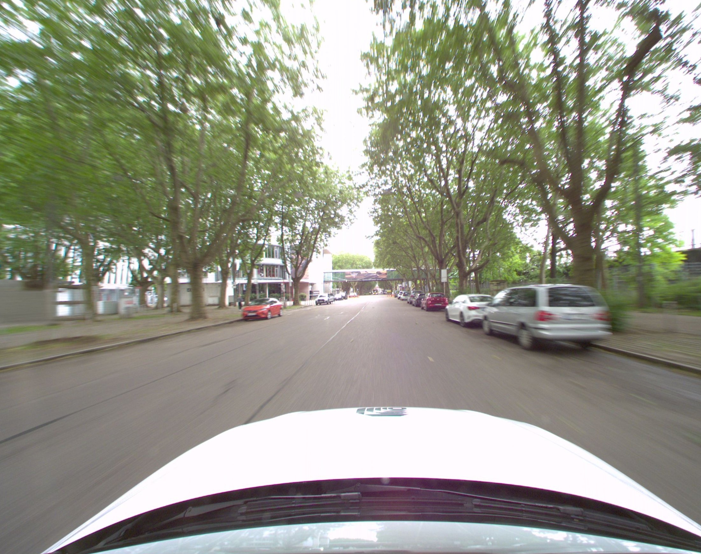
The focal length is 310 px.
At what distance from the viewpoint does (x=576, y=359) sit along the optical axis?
248 inches

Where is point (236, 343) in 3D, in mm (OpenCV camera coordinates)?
(-3663, 2155, 10346)

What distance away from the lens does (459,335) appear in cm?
1051

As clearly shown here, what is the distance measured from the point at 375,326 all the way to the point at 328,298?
31155 mm

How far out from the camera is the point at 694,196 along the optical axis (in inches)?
643

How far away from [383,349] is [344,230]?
1465 inches

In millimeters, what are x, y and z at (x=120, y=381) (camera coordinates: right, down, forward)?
(-4275, 1947, 6118)

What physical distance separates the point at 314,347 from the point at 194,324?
38.6 ft

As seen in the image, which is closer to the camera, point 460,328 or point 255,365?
point 255,365

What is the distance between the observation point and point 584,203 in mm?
10142

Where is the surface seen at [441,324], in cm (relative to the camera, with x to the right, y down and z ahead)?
(423, 220, 1382)

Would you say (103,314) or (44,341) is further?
(103,314)

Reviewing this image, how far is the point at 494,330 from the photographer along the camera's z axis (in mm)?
9957

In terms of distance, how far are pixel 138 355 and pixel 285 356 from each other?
14.9 feet

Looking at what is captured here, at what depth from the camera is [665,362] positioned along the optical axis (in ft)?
18.4

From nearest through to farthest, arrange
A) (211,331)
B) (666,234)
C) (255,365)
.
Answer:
(255,365), (211,331), (666,234)

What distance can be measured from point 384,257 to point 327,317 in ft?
113

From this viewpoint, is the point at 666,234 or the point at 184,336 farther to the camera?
the point at 666,234

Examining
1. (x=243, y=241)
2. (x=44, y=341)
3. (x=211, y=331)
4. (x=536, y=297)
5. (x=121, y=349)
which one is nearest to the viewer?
(x=536, y=297)

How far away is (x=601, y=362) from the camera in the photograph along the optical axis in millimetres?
6041

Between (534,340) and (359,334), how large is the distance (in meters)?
5.80

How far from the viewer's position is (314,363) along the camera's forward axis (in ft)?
21.8

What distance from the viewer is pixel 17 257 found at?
3834 cm
